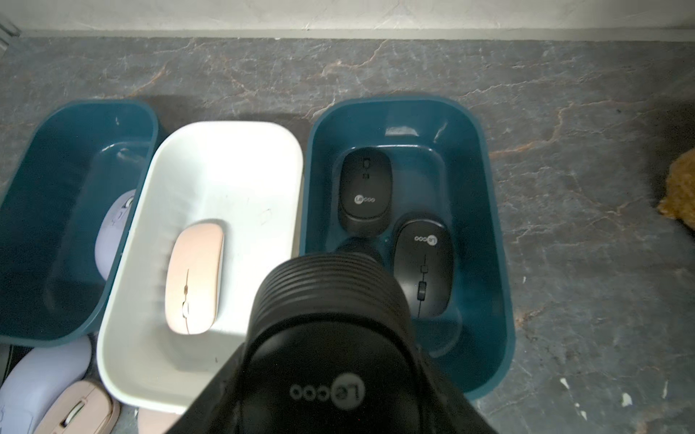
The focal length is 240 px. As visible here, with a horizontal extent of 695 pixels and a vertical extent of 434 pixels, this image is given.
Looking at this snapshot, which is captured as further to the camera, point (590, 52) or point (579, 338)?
point (590, 52)

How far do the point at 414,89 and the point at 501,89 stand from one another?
0.107 meters

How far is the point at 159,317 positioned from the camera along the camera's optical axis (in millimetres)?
257

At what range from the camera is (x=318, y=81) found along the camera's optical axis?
0.338m

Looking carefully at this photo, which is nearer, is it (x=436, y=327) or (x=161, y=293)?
(x=436, y=327)

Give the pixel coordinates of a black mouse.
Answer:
[331,335]

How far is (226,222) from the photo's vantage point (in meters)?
0.289

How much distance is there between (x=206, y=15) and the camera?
0.388 metres

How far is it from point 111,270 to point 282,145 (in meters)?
0.189

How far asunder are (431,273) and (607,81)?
321 millimetres

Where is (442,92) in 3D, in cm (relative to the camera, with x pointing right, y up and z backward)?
(13.9, 15.1, -31.4)

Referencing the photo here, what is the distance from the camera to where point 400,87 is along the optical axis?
12.68 inches

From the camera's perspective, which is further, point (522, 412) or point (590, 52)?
point (590, 52)

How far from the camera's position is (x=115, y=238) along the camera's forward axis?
259 mm

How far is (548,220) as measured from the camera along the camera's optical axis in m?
0.258

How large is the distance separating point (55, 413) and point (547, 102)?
61.0cm

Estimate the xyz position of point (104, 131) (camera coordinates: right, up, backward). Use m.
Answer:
(-0.300, 0.105, -0.318)

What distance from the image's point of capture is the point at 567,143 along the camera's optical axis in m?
0.279
